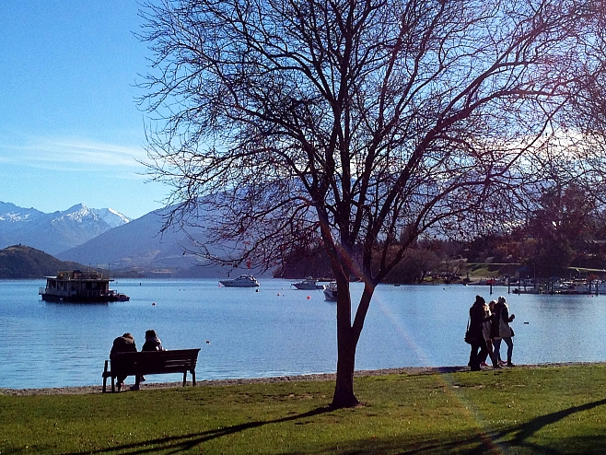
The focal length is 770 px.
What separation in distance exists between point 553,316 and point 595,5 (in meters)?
58.7

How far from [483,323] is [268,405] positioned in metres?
9.26

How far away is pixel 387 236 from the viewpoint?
12.6 m

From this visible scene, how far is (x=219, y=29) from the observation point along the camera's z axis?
12699 millimetres

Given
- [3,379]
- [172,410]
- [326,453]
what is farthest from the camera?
[3,379]

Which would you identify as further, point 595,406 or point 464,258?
point 464,258

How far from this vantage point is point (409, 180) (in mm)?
11756

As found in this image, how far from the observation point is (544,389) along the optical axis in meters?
15.7

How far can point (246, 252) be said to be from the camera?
12.4 m

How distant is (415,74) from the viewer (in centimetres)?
1269

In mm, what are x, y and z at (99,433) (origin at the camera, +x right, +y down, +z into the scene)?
(-2958, 2984, 11111)

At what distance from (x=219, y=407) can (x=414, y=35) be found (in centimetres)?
755

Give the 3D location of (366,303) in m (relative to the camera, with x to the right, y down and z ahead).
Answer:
(1.08, 1.30, 13.10)

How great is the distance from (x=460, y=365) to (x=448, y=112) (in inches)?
705

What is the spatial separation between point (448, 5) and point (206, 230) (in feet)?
17.5

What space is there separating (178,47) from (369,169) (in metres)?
3.85

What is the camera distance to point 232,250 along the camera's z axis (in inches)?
497

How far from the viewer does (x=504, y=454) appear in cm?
881

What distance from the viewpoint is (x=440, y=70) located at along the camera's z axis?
42.1 feet

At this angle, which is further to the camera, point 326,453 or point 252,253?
point 252,253

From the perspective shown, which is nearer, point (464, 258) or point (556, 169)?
point (556, 169)

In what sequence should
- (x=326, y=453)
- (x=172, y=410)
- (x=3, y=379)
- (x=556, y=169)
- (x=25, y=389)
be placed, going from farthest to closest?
1. (x=3, y=379)
2. (x=25, y=389)
3. (x=172, y=410)
4. (x=556, y=169)
5. (x=326, y=453)

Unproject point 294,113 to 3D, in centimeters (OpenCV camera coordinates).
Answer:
(-14, -180, 1214)
